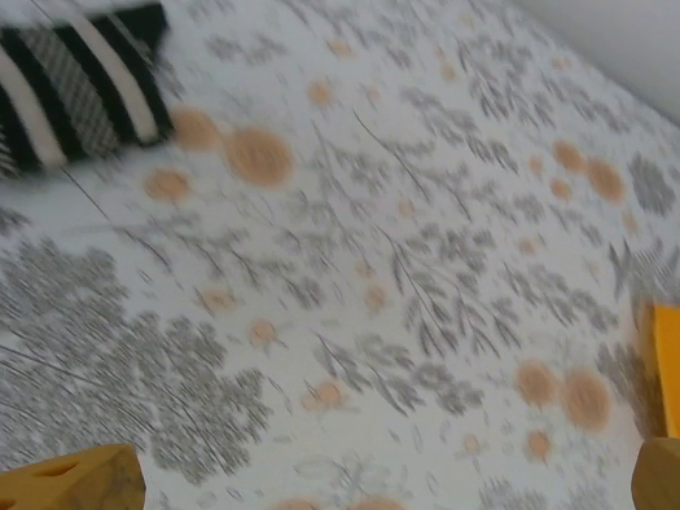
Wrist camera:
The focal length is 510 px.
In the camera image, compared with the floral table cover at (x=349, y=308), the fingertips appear lower.
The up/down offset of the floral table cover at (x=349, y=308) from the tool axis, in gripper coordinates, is 6.9 cm down.
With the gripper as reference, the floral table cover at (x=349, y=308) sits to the left.
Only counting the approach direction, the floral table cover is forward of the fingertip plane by 18.5 cm.
